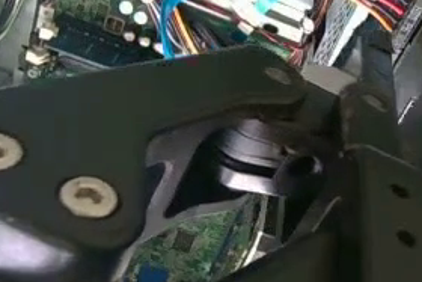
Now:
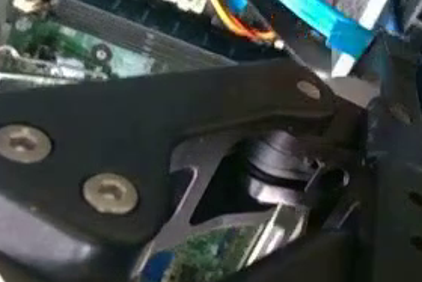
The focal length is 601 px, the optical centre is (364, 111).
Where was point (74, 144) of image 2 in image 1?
on the gripper
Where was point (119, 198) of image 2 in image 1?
on the gripper
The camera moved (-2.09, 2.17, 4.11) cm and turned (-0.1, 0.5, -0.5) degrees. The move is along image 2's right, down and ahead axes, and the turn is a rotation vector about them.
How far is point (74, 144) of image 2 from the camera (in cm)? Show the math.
In image 1: it moves with the camera, so can't triangulate
Depth ≈ 7.4 cm
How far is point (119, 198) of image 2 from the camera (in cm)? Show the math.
In image 1: it moves with the camera, so can't triangulate
Depth ≈ 7.0 cm
